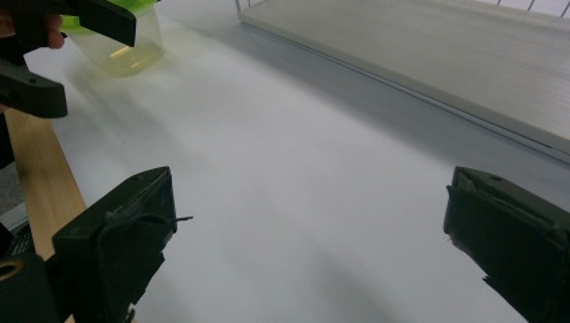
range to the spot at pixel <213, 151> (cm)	22.7
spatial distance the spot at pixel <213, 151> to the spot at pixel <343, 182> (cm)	10.2
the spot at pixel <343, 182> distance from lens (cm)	19.3
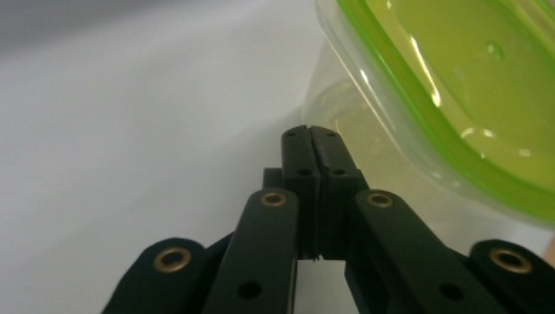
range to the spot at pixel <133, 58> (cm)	12.6
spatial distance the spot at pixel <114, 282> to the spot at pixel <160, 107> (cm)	6.3
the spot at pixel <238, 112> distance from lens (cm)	12.9
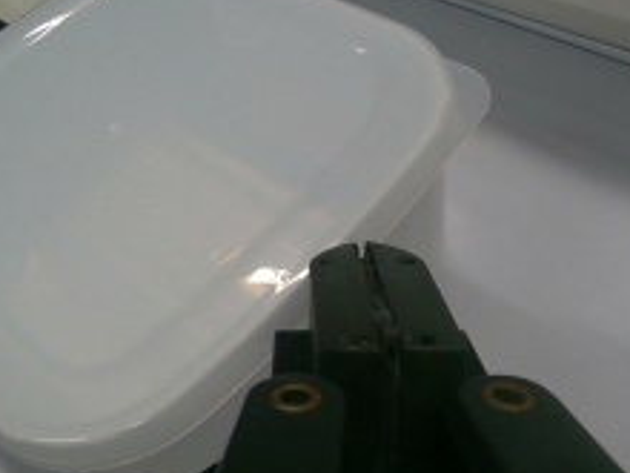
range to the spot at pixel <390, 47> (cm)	17.4
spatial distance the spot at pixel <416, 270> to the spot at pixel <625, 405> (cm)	7.6
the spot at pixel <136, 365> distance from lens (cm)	12.0
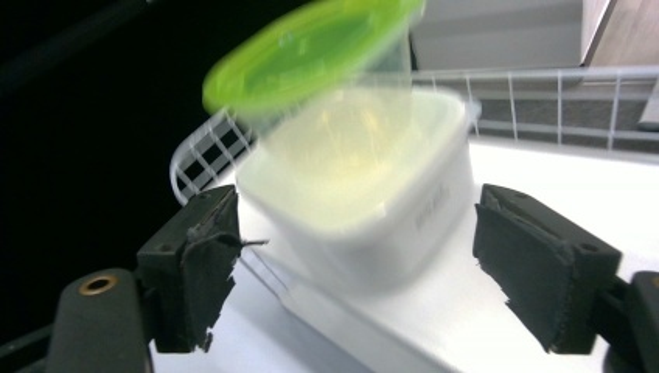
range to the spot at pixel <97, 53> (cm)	91.4
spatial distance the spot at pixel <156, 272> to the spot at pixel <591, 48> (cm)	201.8
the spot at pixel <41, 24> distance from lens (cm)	83.1
